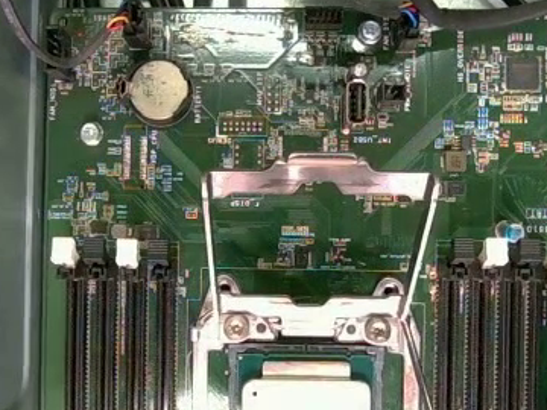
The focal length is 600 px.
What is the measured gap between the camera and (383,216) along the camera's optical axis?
204 mm

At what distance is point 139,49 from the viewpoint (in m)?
0.21

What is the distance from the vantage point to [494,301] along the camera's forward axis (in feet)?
0.65

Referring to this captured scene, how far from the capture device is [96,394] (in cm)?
19.8

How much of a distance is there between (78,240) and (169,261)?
0.04 meters

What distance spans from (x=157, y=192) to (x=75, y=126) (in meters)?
0.04

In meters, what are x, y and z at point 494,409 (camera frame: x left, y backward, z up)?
(-0.073, -0.198, -0.068)

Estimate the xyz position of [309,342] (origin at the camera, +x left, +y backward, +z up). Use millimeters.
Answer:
(-12, -197, -45)

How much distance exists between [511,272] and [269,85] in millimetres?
100

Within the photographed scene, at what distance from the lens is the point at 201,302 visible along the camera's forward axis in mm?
202

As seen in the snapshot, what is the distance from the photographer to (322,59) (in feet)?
0.68

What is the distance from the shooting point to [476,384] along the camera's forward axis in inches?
7.83

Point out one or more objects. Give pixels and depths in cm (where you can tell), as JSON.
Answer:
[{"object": "cpu cover", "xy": [318, 178], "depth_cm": 15.5}, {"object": "thin wire locking lever", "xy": [420, 374]}]

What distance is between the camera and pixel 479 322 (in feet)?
0.66

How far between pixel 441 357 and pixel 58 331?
12.9 centimetres
